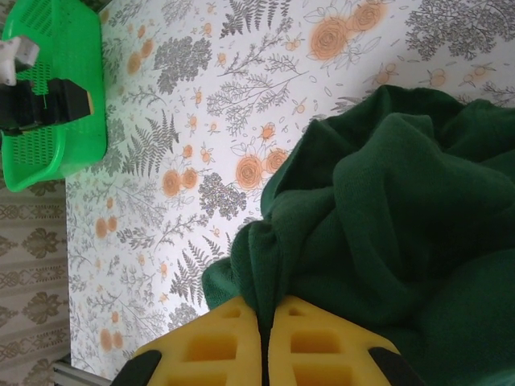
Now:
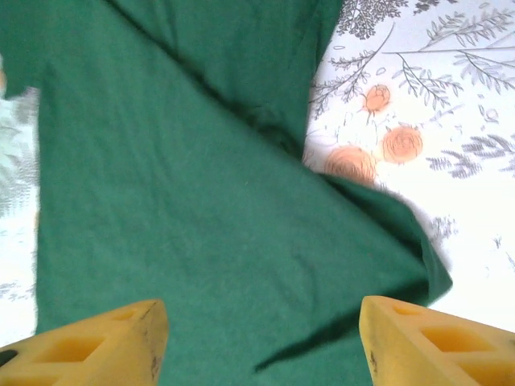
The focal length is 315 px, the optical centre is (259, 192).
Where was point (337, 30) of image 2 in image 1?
out of view
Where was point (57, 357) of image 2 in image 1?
on the gripper
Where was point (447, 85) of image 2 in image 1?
out of view
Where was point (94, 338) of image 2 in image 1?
on the gripper
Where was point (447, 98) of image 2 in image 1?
out of view
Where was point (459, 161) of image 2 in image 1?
out of view
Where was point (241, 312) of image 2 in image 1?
hidden
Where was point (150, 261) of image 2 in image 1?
hidden
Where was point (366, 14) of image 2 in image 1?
out of view
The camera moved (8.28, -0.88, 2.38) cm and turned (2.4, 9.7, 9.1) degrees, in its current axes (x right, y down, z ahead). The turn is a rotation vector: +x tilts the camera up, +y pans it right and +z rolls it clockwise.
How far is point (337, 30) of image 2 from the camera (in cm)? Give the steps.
In image 1: out of view, so can't triangulate
Estimated depth ≈ 24.7 cm
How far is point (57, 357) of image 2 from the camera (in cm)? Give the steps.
In image 1: it moves with the camera, so can't triangulate
Estimated depth ≈ 6.7 cm
